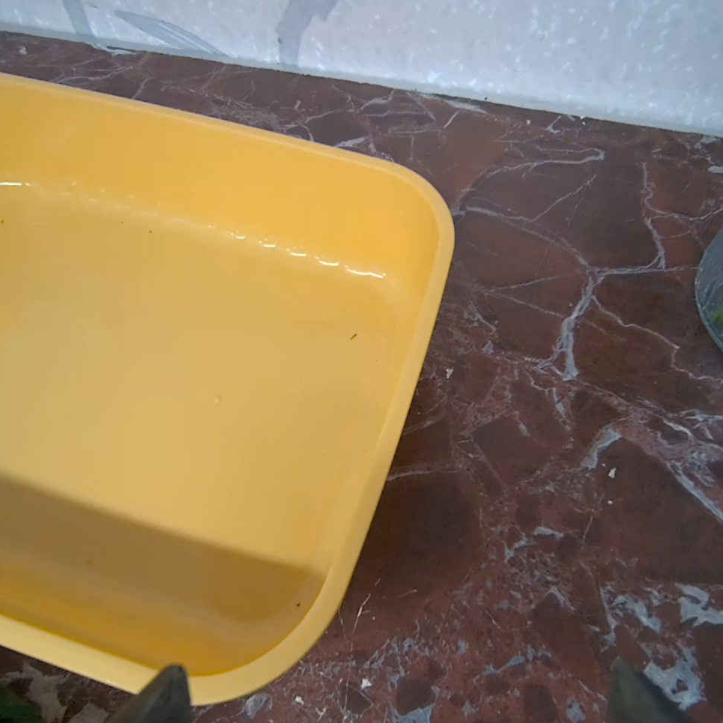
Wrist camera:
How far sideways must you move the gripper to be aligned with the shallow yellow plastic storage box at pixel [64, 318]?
0.205 m to the left
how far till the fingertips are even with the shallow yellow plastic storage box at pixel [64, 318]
Roughly 0.233 m
